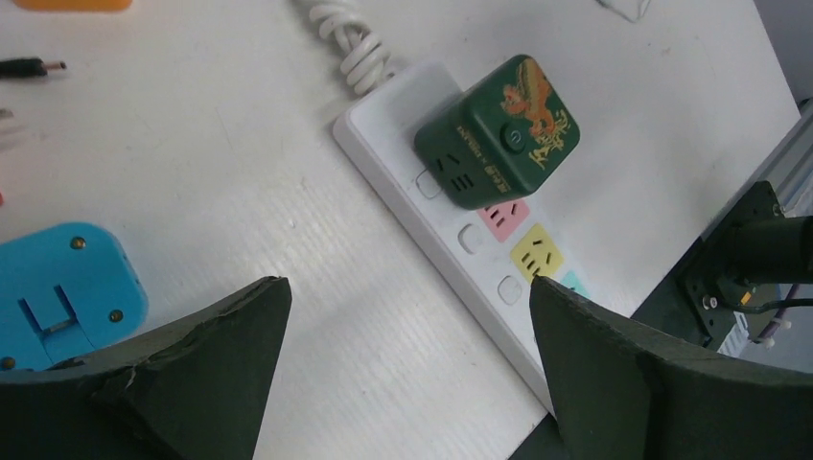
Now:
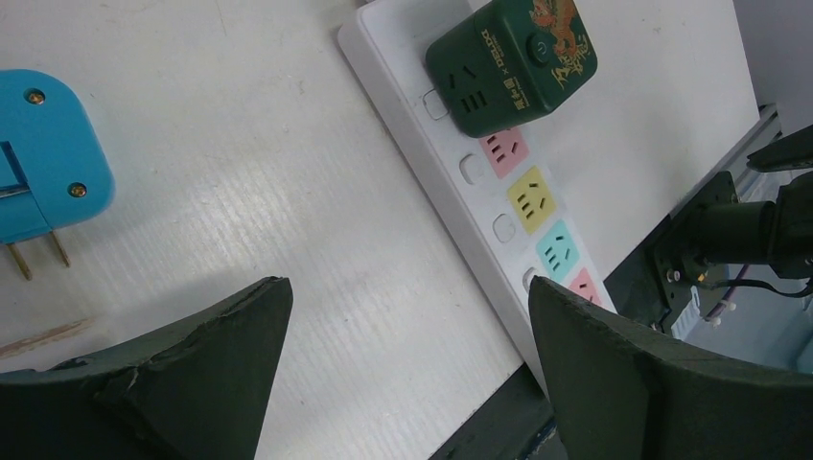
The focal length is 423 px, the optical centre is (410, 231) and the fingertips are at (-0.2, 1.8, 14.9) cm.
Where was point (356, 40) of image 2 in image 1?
[348, 137]
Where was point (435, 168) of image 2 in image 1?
[435, 244]
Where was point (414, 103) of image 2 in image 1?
[407, 188]
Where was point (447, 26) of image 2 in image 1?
[433, 109]
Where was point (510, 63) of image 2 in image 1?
[487, 154]
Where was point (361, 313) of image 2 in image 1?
[378, 384]
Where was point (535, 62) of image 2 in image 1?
[510, 151]
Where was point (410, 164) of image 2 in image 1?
[412, 238]
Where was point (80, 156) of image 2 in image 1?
[116, 287]
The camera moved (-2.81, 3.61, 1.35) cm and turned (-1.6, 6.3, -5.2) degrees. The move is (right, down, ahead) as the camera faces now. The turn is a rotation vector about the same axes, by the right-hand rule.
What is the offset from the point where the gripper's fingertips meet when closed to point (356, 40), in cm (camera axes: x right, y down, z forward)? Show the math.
In image 1: (348, 137)
Lens distortion: small
Corrected for the turn = (348, 137) rotated by (1.6, -6.3, 5.2) degrees = (309, 115)
Shift in y = 115 - 40 = 75 px
Pixels from centre = 115 - 231 = -116 px
Depth = (focal length · move down - pixels from centre · move ahead) / shift = (423 · 3.61 - (-116) · 1.35) / 75 = (1527.03 - (-156.6)) / 75 = 1683.63 / 75 = 22.4 cm
Right of the camera = (x - centre x) · depth / focal length = (356 - 410) · 22.4 / 423 = -2.9 cm
Down from the camera = (y - centre y) · depth / focal length = (40 - 231) · 22.4 / 423 = -10.1 cm
From the fingertips = (right, down, depth) - fingertips = (-2.9, -10.1, 22.4) - (-0.2, 1.8, 14.9) = (-2.7, -11.9, 7.5) cm
Would the fingertips close on that exact spot? no
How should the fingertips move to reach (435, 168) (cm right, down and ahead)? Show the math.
In image 1: (435, 244)
Lens distortion: small
Corrected for the turn = (435, 244) rotated by (1.6, -6.3, 5.2) degrees = (388, 232)
Shift in y = 232 - 168 = 64 px
Pixels from centre = 232 - 231 = 1 px
Depth = (focal length · move down - pixels from centre · move ahead) / shift = (423 · 3.61 - 1 · 1.35) / 64 = (1527.03 - 1.35) / 64 = 1525.68 / 64 = 23.8 cm
Right of the camera = (x - centre x) · depth / focal length = (435 - 410) · 23.8 / 423 = 1.4 cm
Down from the camera = (y - centre y) · depth / focal length = (168 - 231) · 23.8 / 423 = -3.5 cm
From the fingertips = (right, down, depth) - fingertips = (1.4, -3.5, 23.8) - (-0.2, 1.8, 14.9) = (1.6, -5.3, 8.9) cm
Would the fingertips close on that exact spot? no
